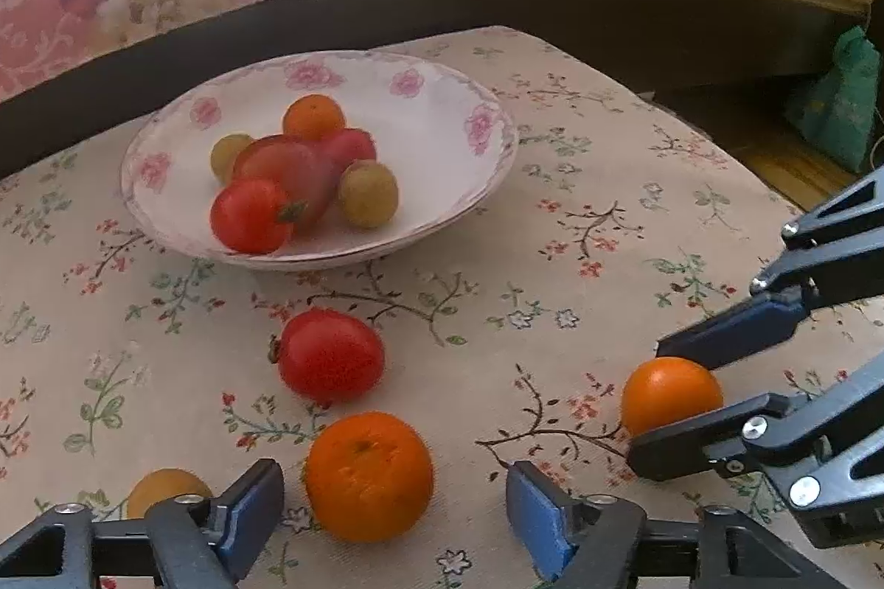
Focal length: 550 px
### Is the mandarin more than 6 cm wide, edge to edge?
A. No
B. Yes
A. No

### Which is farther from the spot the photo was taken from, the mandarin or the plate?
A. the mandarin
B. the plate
B. the plate

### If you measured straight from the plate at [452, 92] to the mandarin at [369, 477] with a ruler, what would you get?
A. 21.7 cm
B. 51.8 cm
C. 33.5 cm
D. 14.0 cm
A. 21.7 cm

